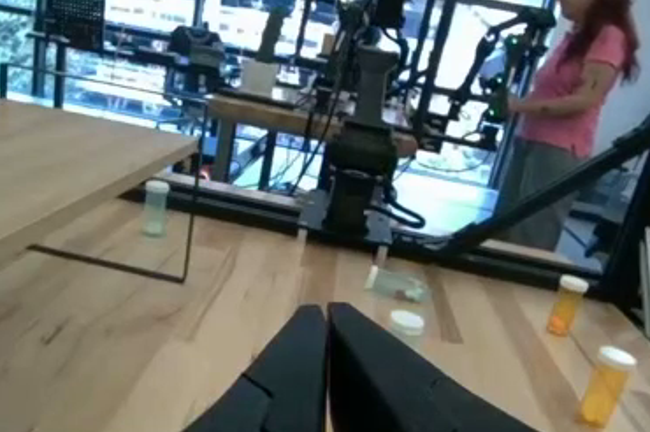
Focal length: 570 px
gripper advance to level with the white cap located at (613, 357) (cm):
29
lateral and vertical TCP move to the white cap located at (613, 357) (cm):
right 26 and down 19
